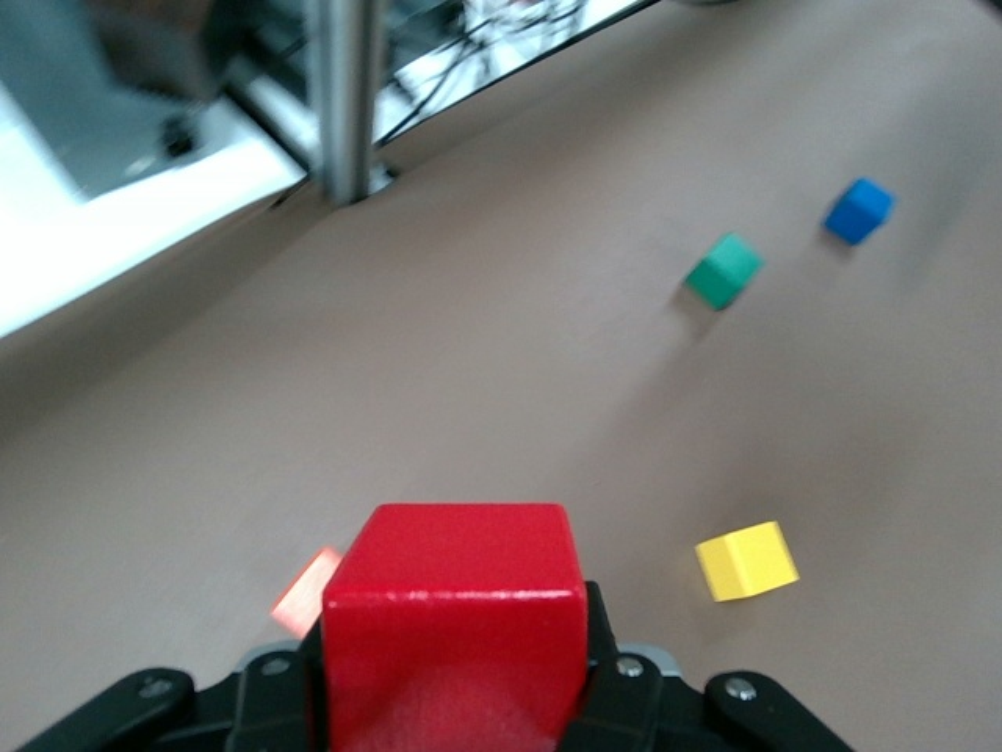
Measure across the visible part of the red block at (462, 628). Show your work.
Physical size ≈ 4.9 cm
Edges: (323, 628), (586, 628)
Size in pixels = 586 − 323 = 263 px
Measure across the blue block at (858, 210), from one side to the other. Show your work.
Physical size ≈ 5.5 cm
Edges: (840, 197), (879, 226)
Size in pixels = √((879 − 840)² + (226 − 197)²) = 49 px
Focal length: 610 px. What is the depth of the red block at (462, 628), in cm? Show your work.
Depth = focal length × physical size ÷ size in pixels = 610 × 4.9 ÷ 263 = 11.4 cm
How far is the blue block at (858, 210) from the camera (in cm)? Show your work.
Depth = focal length × physical size ÷ size in pixels = 610 × 5.5 ÷ 49 = 68.5 cm
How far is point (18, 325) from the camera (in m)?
0.444
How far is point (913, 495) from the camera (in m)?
0.597
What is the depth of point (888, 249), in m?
0.737
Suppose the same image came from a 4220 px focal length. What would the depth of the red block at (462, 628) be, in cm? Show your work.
Depth = focal length × physical size ÷ size in pixels = 4220 × 4.9 ÷ 263 = 78.6 cm
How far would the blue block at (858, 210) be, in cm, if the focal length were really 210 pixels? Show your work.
Depth = focal length × physical size ÷ size in pixels = 210 × 5.5 ÷ 49 = 23.6 cm
